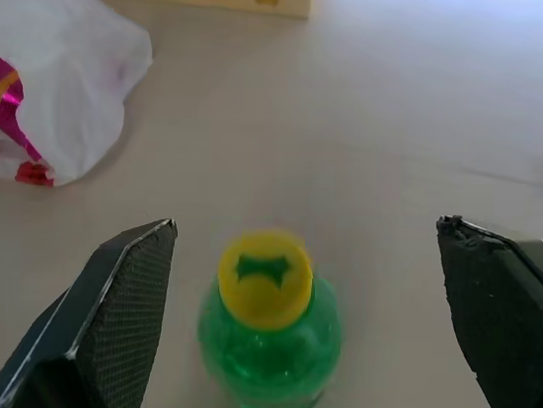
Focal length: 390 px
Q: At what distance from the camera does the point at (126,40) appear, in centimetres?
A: 36.7 centimetres
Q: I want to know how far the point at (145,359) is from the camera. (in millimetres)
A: 77 millimetres
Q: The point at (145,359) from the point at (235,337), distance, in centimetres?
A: 5.7 centimetres
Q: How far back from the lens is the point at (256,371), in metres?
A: 0.136 metres
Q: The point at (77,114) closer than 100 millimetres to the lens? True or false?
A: False
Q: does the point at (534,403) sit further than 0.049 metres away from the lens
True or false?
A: True
